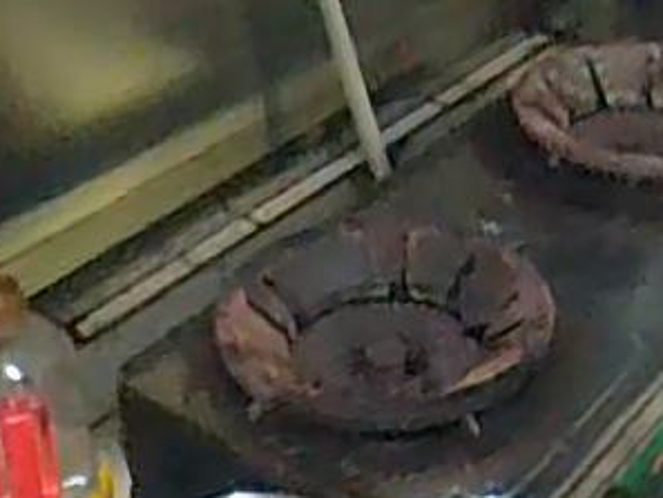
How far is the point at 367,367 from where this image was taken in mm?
1007

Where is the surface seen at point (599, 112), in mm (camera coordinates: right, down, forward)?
(262, -133, 1288)

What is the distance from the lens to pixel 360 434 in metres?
0.94

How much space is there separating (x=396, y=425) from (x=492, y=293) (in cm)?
15.3

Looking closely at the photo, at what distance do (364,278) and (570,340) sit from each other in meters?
0.17

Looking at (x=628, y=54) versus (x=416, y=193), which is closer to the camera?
(x=416, y=193)

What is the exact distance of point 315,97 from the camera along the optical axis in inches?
49.87

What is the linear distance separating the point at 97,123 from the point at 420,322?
337 mm

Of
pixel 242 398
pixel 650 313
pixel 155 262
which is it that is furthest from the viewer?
pixel 155 262

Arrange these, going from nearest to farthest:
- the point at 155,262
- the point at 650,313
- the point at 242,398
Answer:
the point at 242,398
the point at 650,313
the point at 155,262

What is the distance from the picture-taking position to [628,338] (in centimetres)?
105.6

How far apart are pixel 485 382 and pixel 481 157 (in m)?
0.32

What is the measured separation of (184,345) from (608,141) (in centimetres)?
50.0

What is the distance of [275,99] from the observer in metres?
1.26

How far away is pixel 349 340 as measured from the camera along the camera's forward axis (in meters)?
1.03

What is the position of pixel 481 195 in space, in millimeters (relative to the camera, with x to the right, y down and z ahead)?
(131, -47, 1161)

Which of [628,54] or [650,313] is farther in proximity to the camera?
[628,54]

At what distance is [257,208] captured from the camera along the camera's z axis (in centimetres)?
126.4

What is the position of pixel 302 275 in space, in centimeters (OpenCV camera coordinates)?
(-2.3, 2.2, 107.0)

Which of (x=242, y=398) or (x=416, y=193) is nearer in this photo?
(x=242, y=398)

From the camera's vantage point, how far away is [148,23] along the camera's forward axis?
1.16 m

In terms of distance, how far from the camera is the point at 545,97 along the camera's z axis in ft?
4.23

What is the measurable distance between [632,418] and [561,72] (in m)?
0.44
